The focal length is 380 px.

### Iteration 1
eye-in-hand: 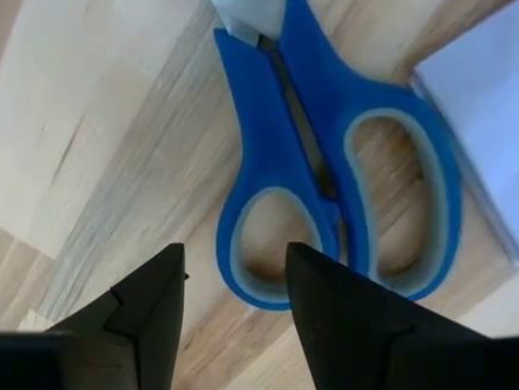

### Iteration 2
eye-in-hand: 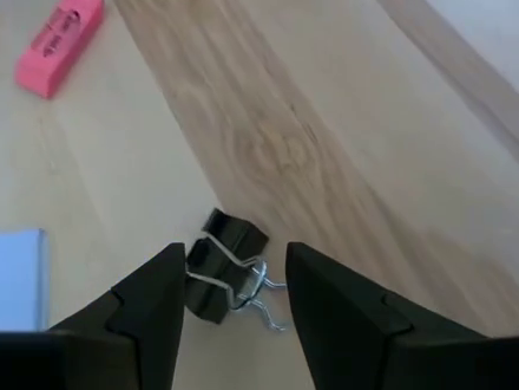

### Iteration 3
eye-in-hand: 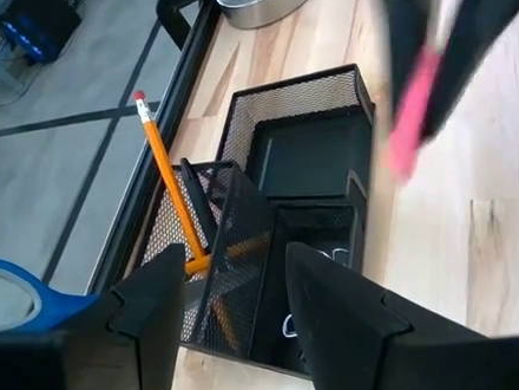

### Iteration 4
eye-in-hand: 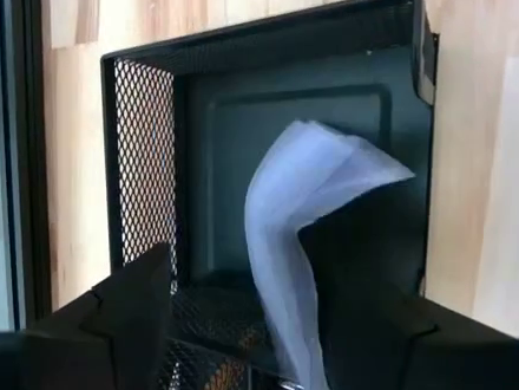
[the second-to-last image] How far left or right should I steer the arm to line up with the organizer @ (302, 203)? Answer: 2.1 in to the right, roughly.
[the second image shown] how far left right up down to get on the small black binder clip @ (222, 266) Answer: Roughly 0.2 in to the left and 0.2 in down.
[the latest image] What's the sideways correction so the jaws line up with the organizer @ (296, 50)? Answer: Just about 0.9 in to the right.
